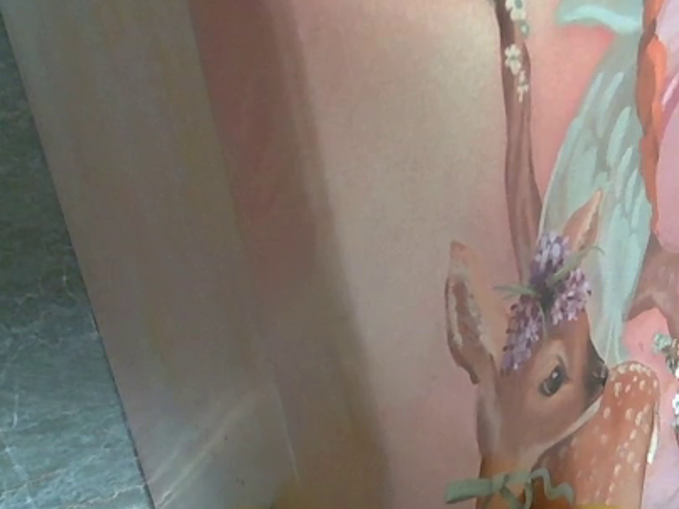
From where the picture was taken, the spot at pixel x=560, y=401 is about 8.0 centimeters away.
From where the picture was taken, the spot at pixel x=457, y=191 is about 6.6 centimeters away.
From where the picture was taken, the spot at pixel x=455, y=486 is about 7.0 centimeters away.
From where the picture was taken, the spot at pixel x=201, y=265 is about 7.9 centimeters away.
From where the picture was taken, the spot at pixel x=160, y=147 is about 7.9 centimeters away.
